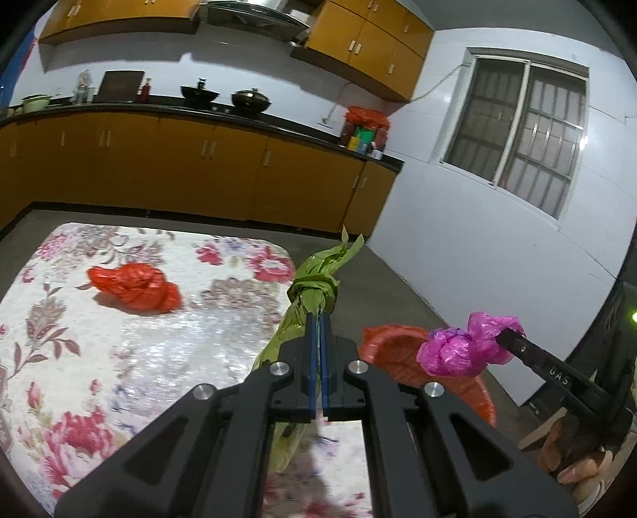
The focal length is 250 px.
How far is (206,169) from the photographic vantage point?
141.6 centimetres

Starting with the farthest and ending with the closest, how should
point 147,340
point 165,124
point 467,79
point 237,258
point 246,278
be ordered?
point 467,79, point 165,124, point 237,258, point 246,278, point 147,340

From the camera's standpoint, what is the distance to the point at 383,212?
2158 mm

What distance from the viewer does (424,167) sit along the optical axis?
1757mm

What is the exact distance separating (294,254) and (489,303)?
4.411ft

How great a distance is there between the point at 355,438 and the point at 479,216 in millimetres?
1608

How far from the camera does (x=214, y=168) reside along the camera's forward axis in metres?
1.438

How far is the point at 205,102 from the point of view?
53.26 inches

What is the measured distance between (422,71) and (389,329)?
246.8 cm

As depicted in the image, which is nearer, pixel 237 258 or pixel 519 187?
pixel 237 258

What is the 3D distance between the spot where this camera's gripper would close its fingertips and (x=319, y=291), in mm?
19

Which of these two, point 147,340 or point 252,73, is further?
point 252,73

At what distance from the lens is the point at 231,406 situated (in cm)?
6.3

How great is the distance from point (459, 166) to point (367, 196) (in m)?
0.851

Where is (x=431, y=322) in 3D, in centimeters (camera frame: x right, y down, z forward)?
(76.3, 41.8, 146.4)

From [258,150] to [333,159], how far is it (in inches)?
22.50

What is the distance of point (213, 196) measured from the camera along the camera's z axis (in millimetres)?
1540

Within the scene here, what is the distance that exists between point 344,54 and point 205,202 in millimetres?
1582

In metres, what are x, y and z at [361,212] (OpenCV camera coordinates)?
(0.391, -0.416, 2.098)

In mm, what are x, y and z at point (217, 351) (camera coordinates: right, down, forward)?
(-121, 112, 266)

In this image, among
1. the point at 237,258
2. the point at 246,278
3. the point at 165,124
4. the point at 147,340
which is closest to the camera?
the point at 147,340

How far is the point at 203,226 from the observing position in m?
1.566

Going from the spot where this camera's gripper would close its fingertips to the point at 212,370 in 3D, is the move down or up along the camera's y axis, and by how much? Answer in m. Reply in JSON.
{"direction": "down", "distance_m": 0.091}

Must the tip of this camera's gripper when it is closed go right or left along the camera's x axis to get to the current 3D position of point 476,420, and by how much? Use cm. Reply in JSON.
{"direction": "right", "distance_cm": 4.6}

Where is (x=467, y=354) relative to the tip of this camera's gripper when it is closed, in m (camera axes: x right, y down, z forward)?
(0.147, 0.057, 0.062)

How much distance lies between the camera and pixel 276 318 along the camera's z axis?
0.354 meters

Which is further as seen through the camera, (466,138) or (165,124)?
(466,138)
